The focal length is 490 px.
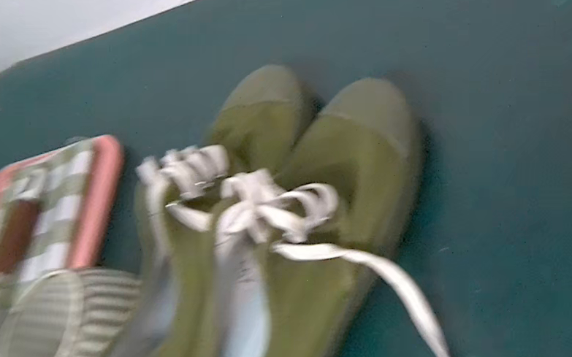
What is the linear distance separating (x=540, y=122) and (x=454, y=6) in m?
0.137

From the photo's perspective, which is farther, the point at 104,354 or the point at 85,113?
the point at 85,113

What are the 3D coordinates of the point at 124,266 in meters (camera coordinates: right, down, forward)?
(-0.147, 0.080, 0.527)

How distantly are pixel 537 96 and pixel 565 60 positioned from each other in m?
0.032

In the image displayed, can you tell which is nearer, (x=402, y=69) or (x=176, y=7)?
(x=402, y=69)

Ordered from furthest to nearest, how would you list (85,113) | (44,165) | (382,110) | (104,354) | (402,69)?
(85,113), (44,165), (402,69), (104,354), (382,110)

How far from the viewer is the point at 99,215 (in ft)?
1.814

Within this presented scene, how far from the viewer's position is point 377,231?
0.315m

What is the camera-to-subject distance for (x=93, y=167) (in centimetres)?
57.2

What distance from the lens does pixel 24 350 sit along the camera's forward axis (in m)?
0.440

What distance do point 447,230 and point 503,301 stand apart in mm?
62

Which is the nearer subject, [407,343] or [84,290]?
[407,343]

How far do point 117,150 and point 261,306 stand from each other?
312 millimetres

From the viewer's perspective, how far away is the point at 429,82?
386 millimetres

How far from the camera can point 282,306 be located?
324 mm

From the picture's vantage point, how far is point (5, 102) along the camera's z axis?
0.844 meters

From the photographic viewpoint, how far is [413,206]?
13.78 inches

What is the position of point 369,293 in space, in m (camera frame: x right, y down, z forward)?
(0.062, 0.077, 0.347)

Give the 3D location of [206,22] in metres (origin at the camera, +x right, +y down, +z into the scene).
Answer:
(-0.083, -0.168, 0.618)

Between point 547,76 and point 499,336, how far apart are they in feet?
0.578

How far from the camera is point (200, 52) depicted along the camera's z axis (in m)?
0.600

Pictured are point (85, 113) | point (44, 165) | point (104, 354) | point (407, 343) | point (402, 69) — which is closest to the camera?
point (407, 343)

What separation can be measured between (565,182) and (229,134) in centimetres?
25.9
